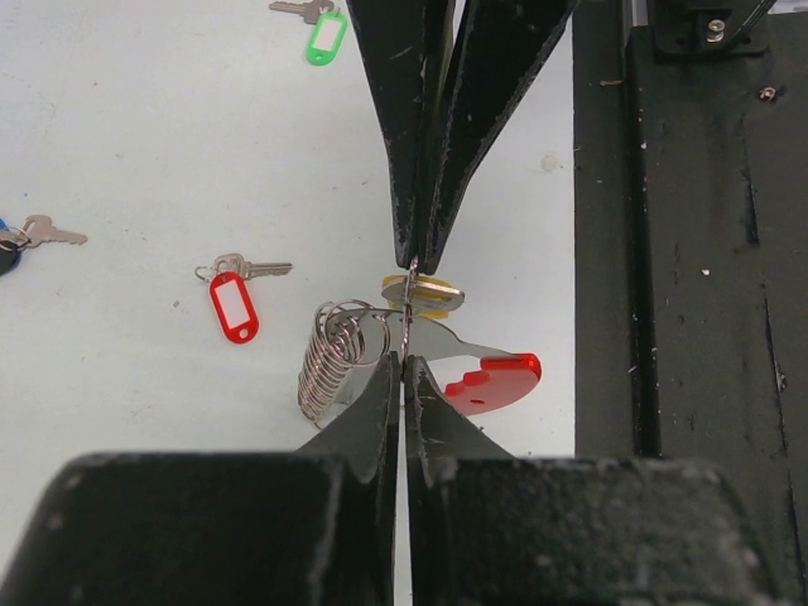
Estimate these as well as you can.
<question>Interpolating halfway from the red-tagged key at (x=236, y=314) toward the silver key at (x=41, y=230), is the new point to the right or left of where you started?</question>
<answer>left</answer>
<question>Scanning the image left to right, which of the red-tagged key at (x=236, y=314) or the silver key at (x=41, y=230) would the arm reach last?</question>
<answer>the red-tagged key</answer>
